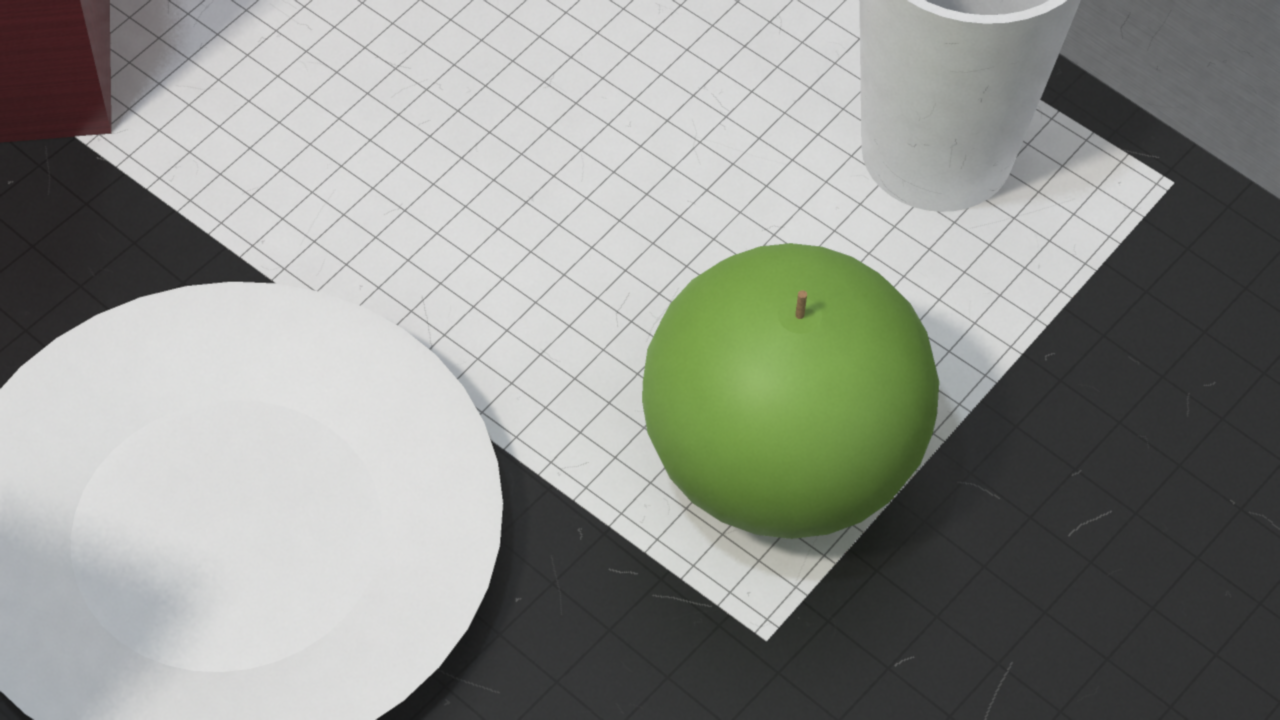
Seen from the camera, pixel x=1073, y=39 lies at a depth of 1823 millimeters.
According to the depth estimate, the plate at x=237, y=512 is 770 millimeters from the camera.
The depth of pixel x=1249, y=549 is 776 millimeters.
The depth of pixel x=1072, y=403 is 802 millimeters.
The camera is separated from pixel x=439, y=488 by 767 millimeters.
